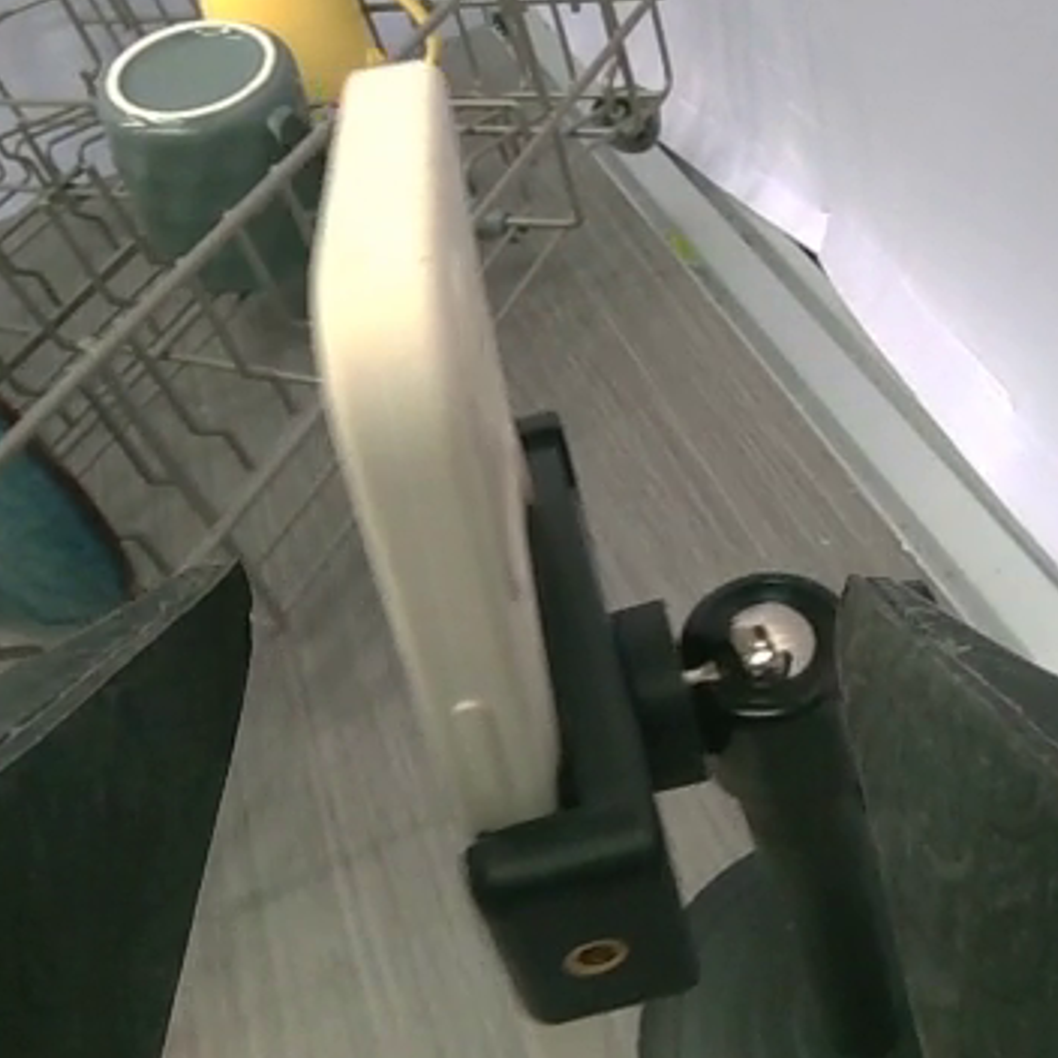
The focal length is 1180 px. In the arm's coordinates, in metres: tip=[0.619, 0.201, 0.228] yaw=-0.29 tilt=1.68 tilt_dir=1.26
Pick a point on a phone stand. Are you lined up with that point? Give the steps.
Phone stand: pixel (779, 1041)
Where the gripper would land, going straight down: (538, 597)
Error right in the picture ≈ 0.022 m
Error up in the picture ≈ 0.012 m, ignoring height (the point only appears below the landing spot because of the viewpoint)
Picture right, in the arm's axes = (cos(yaw), sin(yaw)) = (cos(-0.29), sin(-0.29)) = (0.958, -0.286)
Picture up, in the arm's axes = (-sin(yaw), cos(yaw)) = (0.286, 0.958)
Move = error right × picture right + error up × picture up = 0.022 × (0.958, -0.286) + 0.012 × (0.286, 0.958) = (0.025, 0.005) m
Target = tip + move = (0.619, 0.201) + (0.025, 0.005) = (0.644, 0.206) m
Distance to move = √(0.025² + 0.005²) = 0.025 m
Lined up (within 0.02 m)? 0.025 ≥ 0.02, so no
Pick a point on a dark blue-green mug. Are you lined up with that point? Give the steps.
Dark blue-green mug: pixel (199, 109)
Where the gripper would land, going straight down: (538, 597)
Error right in the picture ≈ -0.161 m
Error up in the picture ≈ 0.339 m
Picture right, in the arm's axes = (cos(yaw), sin(yaw)) = (cos(-0.29), sin(-0.29)) = (0.958, -0.286)
Picture up, in the arm's axes = (-sin(yaw), cos(yaw)) = (0.286, 0.958)
Move = error right × picture right + error up × picture up = -0.161 × (0.958, -0.286) + 0.339 × (0.286, 0.958) = (-0.057, 0.371) m
Target = tip + move = (0.619, 0.201) + (-0.057, 0.371) = (0.562, 0.572) m
Distance to move = √((-0.057)² + 0.371²) = 0.375 m
Lined up (within 0.02 m)? 0.375 ≥ 0.02, so no
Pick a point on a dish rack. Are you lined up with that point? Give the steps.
Dish rack: pixel (91, 374)
Where the gripper would land, going straight down: (538, 597)
Error right in the picture ≈ -0.125 m
Error up in the picture ≈ 0.130 m
Picture right, in the arm's axes = (cos(yaw), sin(yaw)) = (cos(-0.29), sin(-0.29)) = (0.958, -0.286)
Picture up, in the arm's axes = (-sin(yaw), cos(yaw)) = (0.286, 0.958)
Move = error right × picture right + error up × picture up = -0.125 × (0.958, -0.286) + 0.130 × (0.286, 0.958) = (-0.083, 0.160) m
Target = tip + move = (0.619, 0.201) + (-0.083, 0.160) = (0.536, 0.361) m
Distance to move = √((-0.083)² + 0.160²) = 0.180 m
Lined up (within 0.02 m)? 0.180 ≥ 0.02, so no
